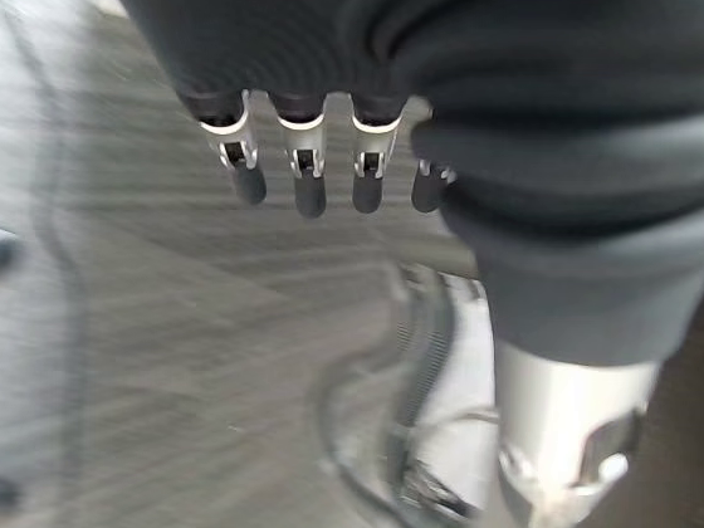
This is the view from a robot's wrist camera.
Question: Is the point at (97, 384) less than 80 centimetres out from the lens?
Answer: yes

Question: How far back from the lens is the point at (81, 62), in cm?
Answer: Estimated at 53.6 centimetres.

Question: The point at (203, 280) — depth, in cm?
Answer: 67.9 centimetres from the camera.

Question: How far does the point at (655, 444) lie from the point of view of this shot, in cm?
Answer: 14.0 centimetres or so.

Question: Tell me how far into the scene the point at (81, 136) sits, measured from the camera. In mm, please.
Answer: Close to 550 millimetres.

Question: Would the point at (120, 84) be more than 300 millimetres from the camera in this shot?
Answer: yes

